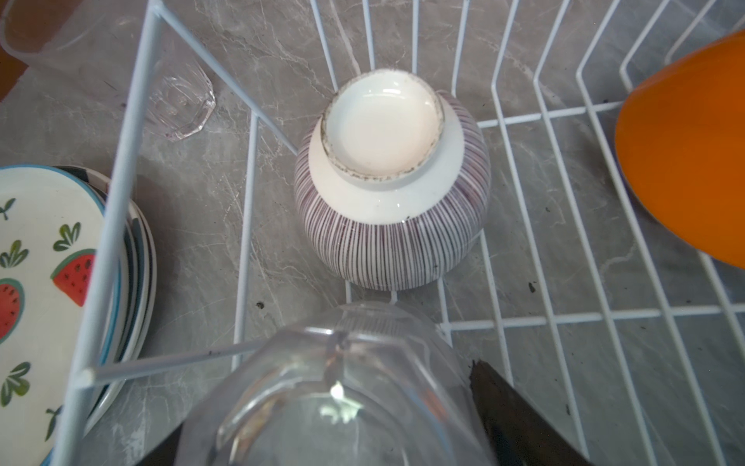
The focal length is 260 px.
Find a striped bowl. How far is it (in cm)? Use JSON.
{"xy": [386, 253], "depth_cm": 11.5}
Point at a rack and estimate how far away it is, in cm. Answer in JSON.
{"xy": [89, 376], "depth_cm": 6.2}
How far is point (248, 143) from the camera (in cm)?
21.5
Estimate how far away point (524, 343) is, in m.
0.148
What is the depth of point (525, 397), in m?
0.142
